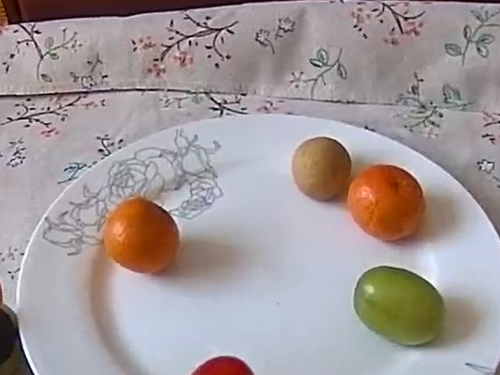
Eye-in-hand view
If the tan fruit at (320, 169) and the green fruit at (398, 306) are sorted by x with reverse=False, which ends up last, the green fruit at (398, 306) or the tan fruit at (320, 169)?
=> The green fruit
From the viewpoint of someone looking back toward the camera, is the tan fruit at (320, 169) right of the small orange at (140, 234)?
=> No
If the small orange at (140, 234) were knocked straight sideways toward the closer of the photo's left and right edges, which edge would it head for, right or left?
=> Left
